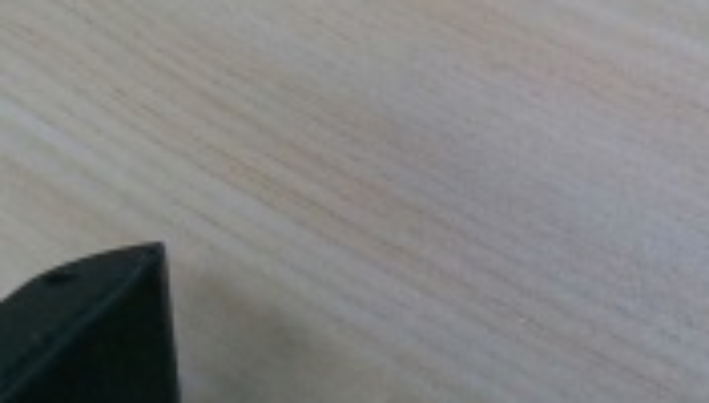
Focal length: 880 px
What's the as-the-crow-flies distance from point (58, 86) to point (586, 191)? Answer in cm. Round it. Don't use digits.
Eight centimetres
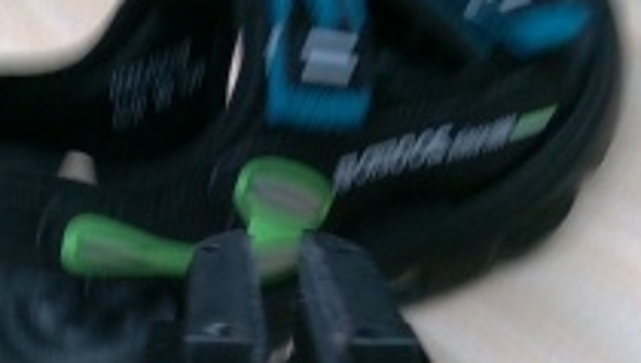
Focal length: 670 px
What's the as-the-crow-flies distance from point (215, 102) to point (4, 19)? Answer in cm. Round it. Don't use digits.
Twenty centimetres
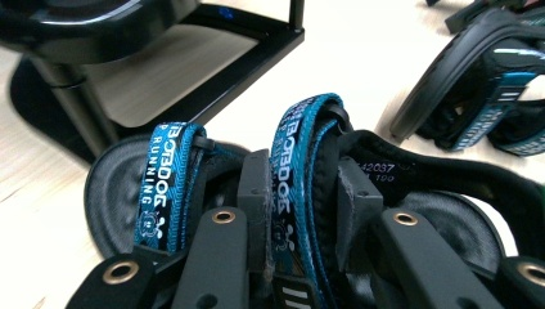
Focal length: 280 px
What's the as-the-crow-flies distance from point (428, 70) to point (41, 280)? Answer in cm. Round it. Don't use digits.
Twenty-seven centimetres
